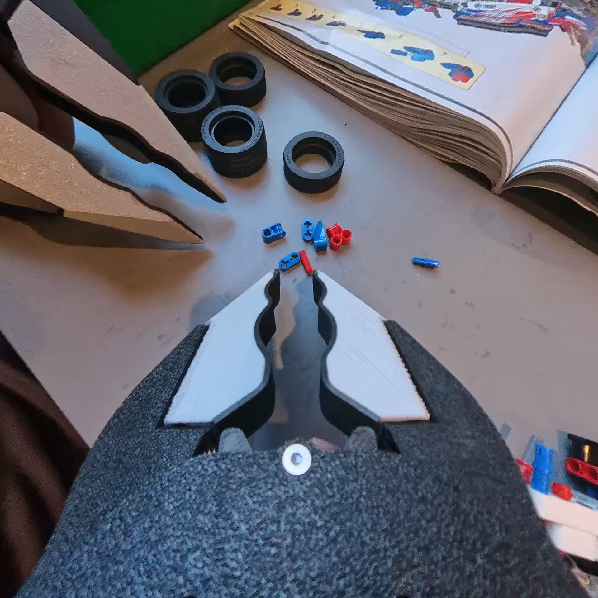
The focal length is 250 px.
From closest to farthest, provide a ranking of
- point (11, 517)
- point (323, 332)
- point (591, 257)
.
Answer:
1. point (323, 332)
2. point (11, 517)
3. point (591, 257)

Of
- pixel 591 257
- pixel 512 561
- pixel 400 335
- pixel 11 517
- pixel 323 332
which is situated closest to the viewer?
pixel 512 561

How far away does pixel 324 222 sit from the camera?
0.176 meters

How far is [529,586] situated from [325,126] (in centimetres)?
24.1

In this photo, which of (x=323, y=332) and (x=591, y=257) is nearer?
(x=323, y=332)

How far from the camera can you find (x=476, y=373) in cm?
15.0

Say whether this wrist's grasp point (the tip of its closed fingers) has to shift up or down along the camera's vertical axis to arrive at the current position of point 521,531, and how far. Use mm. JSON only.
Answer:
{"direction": "down", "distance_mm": 56}

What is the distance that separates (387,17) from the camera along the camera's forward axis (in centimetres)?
19.4

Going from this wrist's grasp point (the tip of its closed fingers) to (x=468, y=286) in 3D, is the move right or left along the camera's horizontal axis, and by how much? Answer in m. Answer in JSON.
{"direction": "right", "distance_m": 0.112}

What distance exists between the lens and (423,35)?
18.3 cm

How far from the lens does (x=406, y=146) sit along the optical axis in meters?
0.195

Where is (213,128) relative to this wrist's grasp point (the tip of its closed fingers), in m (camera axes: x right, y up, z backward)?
(-0.058, 0.102, -0.018)

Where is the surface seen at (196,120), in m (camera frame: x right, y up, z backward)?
(-0.072, 0.125, -0.176)

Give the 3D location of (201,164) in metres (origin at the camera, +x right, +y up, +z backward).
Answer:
(-0.056, 0.078, -0.146)

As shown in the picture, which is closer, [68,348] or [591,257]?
[68,348]

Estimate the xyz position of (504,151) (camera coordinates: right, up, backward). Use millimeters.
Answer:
(132, 94, -160)

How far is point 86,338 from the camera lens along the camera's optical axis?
5.94 inches

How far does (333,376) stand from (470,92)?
0.688 feet

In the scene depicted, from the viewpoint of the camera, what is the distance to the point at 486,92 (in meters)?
0.164

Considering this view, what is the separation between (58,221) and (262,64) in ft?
0.620

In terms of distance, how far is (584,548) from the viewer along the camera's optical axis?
8.9cm

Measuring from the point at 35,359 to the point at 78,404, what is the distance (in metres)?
0.039

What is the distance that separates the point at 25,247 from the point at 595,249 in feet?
1.268

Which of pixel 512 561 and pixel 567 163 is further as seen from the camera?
pixel 567 163

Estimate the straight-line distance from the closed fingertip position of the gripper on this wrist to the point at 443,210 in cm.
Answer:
11.9

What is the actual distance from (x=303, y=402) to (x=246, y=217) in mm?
127

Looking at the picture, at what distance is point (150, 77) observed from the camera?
207 mm
